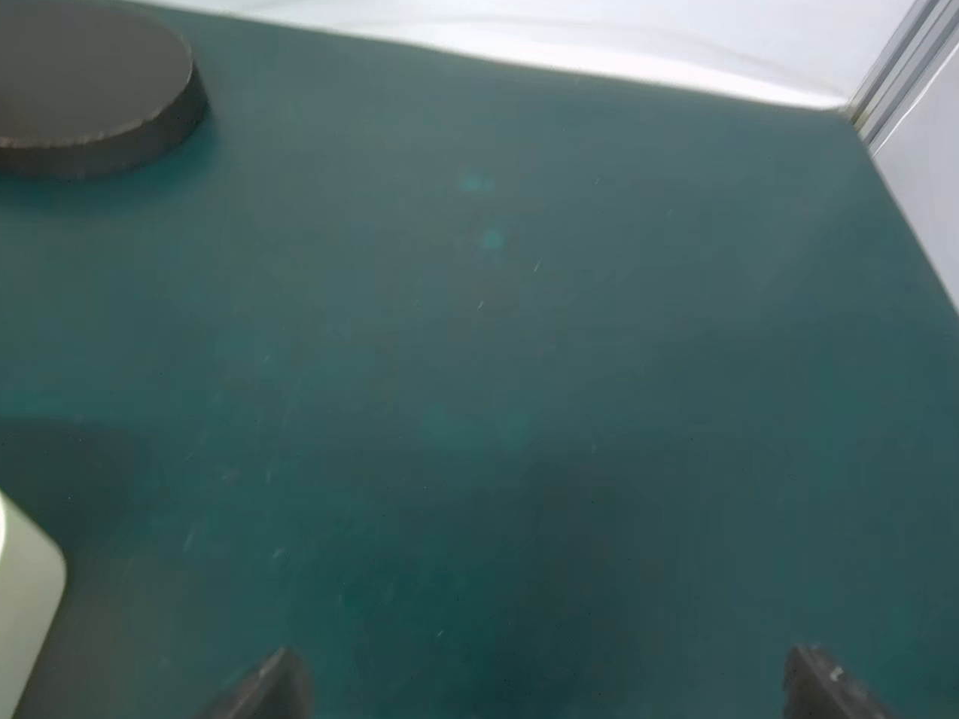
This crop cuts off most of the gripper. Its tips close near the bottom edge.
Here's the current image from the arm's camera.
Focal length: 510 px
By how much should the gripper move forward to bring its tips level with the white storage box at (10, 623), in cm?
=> about 4 cm
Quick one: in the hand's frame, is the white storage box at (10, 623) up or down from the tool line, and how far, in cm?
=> down by 3 cm
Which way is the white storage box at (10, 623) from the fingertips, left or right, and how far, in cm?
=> left by 15 cm
